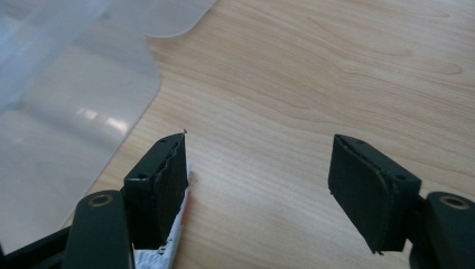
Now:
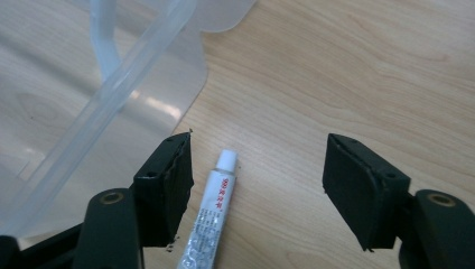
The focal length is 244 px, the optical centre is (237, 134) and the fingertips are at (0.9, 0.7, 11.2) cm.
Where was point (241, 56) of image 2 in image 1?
[197, 62]
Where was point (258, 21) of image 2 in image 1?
[214, 28]
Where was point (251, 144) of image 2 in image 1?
[209, 153]
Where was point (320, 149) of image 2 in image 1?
[288, 154]
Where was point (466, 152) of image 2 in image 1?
[447, 147]
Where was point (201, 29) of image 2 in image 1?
[145, 34]
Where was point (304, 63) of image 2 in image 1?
[264, 65]
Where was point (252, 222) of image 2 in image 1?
[212, 245]
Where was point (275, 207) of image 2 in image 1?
[238, 225]
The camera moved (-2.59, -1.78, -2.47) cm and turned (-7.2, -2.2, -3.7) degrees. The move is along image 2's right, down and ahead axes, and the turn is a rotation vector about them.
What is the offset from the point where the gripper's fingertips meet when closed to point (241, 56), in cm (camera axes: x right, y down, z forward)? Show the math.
In image 1: (197, 62)
Lens distortion: small
Corrected for the turn = (197, 62) rotated by (7.2, 2.2, 3.7) degrees = (211, 25)
Shift in y = 25 - 56 = -31 px
Pixels from centre = 25 - 134 = -109 px
Depth = (focal length × move down - pixels from centre × move ahead) / shift = (244 × (-1.78) - (-109) × (-2.47)) / (-31) = (-434.32 - 269.23) / (-31) = -703.55 / (-31) = 22.7 cm
Right of the camera = (x - centre x) × depth / focal length = (241 - 237) × 22.7 / 244 = 0.4 cm
Down from the camera = (y - centre y) × depth / focal length = (56 - 134) × 22.7 / 244 = -7.3 cm
Offset = (right, down, depth) - fingertips = (0.4, -7.3, 22.7) - (0.9, 0.7, 11.2) = (-0.5, -8.0, 11.5) cm
Between the fingers? no
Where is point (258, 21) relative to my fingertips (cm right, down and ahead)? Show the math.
In image 1: (214, 28)
Lens distortion: small
Corrected for the turn = (214, 28) rotated by (7.2, 2.2, 3.7) degrees = (231, -12)
Shift in y = -12 - 21 = -33 px
Pixels from centre = -12 - 134 = -146 px
Depth = (focal length × move down - pixels from centre × move ahead) / shift = (244 × (-1.78) - (-146) × (-2.47)) / (-33) = (-434.32 - 360.62) / (-33) = -794.94 / (-33) = 24.1 cm
Right of the camera = (x - centre x) × depth / focal length = (258 - 237) × 24.1 / 244 = 2.1 cm
Down from the camera = (y - centre y) × depth / focal length = (21 - 134) × 24.1 / 244 = -11.2 cm
Offset = (right, down, depth) - fingertips = (2.1, -11.2, 24.1) - (0.9, 0.7, 11.2) = (1.2, -11.9, 12.9) cm
Between the fingers? no
